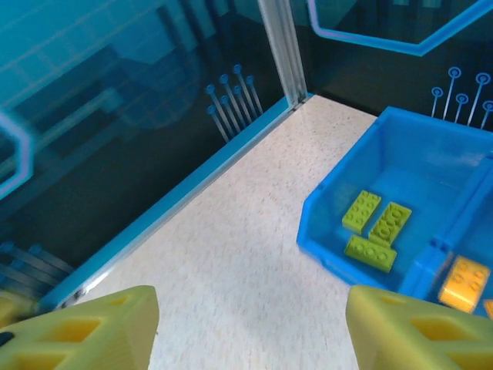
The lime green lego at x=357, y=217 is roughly 3.1 cm across.
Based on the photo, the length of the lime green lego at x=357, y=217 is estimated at 6.7 cm.
